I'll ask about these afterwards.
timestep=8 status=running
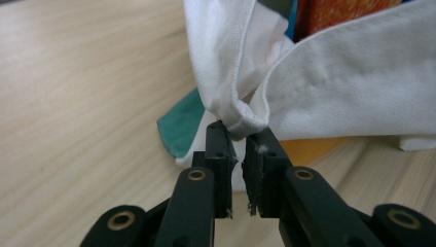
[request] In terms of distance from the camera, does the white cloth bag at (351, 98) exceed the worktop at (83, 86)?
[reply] nope
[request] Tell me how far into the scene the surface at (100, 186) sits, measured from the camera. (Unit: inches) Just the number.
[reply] 5.6
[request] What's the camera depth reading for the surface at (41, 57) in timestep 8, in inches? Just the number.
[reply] 7.7
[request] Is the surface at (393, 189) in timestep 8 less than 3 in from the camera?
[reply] nope
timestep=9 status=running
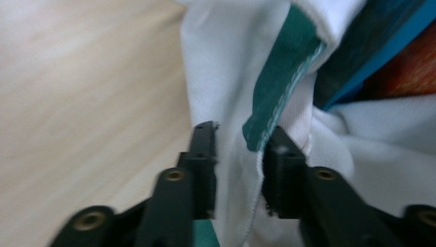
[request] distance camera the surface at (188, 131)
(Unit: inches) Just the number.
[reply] 6.1
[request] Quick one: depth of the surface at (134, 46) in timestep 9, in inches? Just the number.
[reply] 7.0
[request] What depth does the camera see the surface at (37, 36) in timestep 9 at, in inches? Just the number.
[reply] 6.8
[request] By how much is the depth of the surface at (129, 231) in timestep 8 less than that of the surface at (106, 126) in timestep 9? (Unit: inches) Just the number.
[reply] 3.9
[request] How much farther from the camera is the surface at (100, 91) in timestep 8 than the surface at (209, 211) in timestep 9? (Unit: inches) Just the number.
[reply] 4.2
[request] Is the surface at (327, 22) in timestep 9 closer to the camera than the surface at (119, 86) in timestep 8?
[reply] yep
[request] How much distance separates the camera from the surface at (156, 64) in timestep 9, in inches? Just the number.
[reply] 6.8
